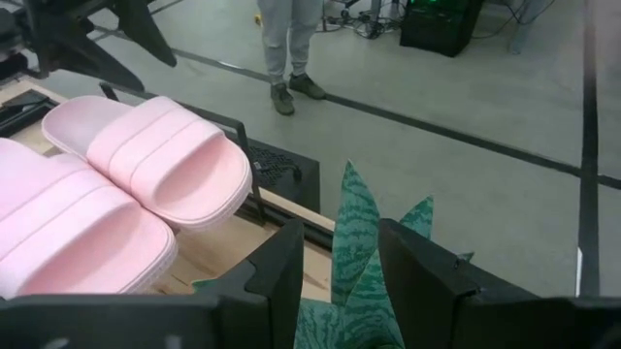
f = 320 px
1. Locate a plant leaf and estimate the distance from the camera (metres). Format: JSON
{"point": [354, 243], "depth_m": 0.2}
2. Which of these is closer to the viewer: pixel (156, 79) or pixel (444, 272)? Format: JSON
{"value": "pixel (444, 272)"}
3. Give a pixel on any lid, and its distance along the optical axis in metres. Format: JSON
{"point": null, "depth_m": null}
